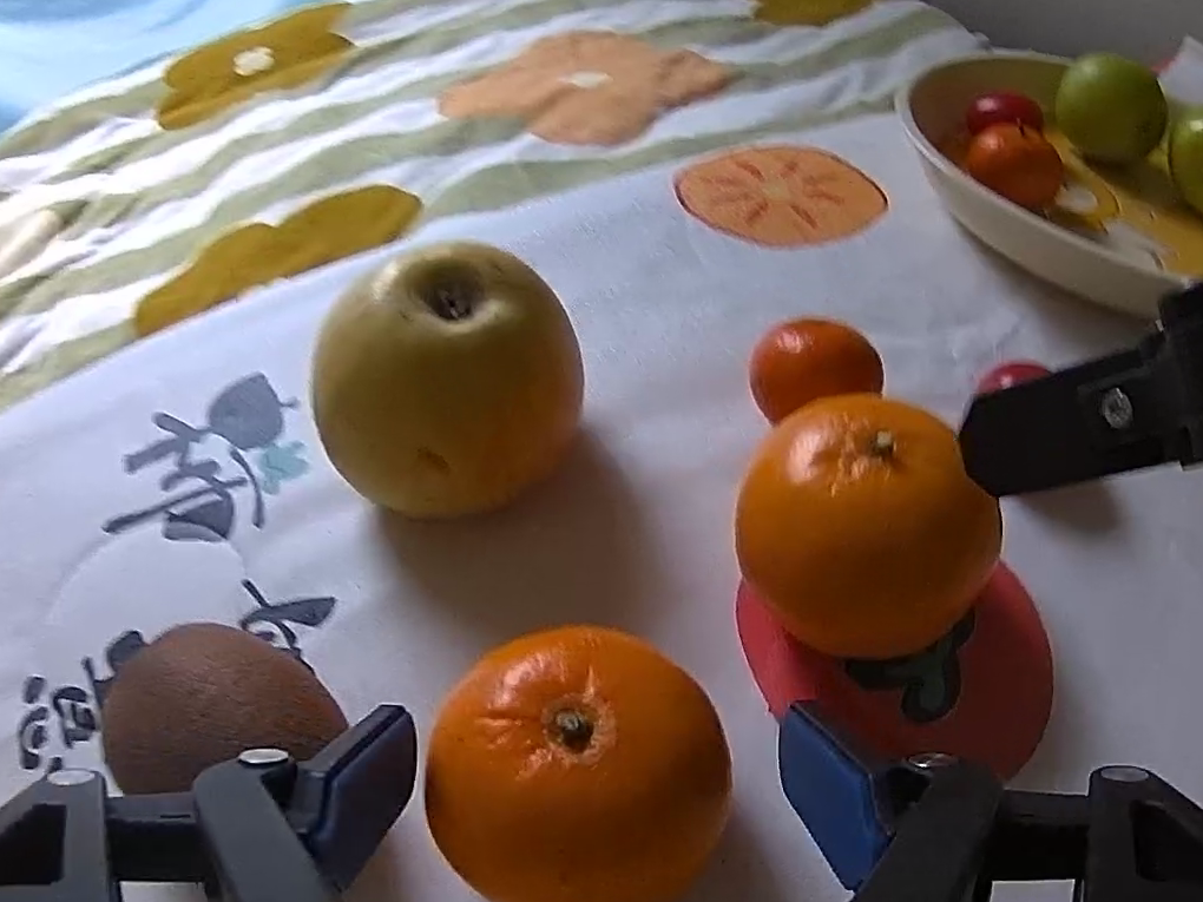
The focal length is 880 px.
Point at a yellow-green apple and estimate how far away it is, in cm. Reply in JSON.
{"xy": [447, 377], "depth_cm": 20.1}
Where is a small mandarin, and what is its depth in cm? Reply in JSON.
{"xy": [817, 367], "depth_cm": 22.8}
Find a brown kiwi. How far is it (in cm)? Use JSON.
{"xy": [214, 709], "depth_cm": 16.8}
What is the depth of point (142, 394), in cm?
28.4
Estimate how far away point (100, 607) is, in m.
0.225
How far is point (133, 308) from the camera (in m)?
0.661
